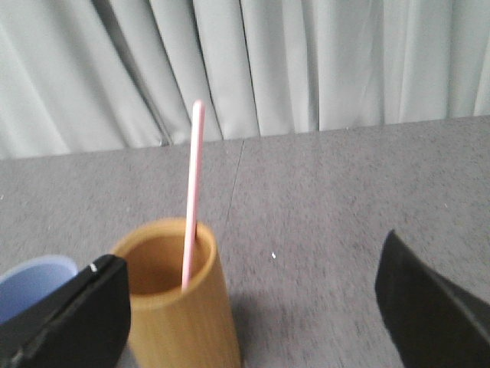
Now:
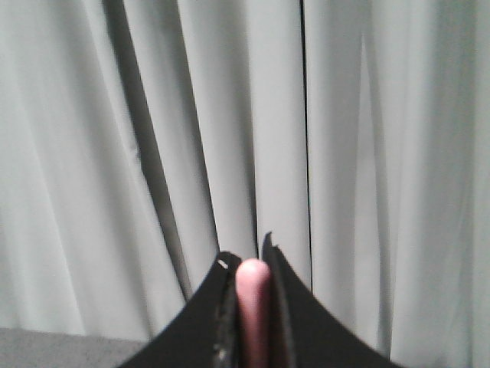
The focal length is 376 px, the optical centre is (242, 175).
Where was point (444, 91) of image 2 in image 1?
out of view
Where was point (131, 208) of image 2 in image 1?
[81, 30]
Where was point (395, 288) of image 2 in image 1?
[319, 68]
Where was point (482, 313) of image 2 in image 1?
[390, 79]
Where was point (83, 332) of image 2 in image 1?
[68, 150]
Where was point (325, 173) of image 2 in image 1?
out of view
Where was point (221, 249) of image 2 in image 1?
[170, 56]
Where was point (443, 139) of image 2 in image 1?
out of view
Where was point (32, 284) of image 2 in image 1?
[11, 117]
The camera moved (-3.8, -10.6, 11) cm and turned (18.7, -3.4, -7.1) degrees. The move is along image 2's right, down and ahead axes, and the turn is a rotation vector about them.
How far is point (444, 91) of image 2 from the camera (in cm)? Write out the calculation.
In image 1: out of view, so can't triangulate
Depth by eye ≈ 44.9 cm
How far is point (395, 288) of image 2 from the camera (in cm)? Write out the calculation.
In image 1: (319, 68)
Lens distortion: small
Without the rotation = (319, 68) rotated by (-18.7, 3.4, 7.1) degrees = (345, 204)
Disparity in y = 204 − 288 = -84 px
Pixels from centre = 204 − 175 = 29 px
Depth = (focal length × move down − pixels from centre × move ahead) / disparity = (376 × (-10.6) − 29 × 11) / (-84) = (-3985.6 − 319) / (-84) = -4304.6 / (-84) = 51.2 cm
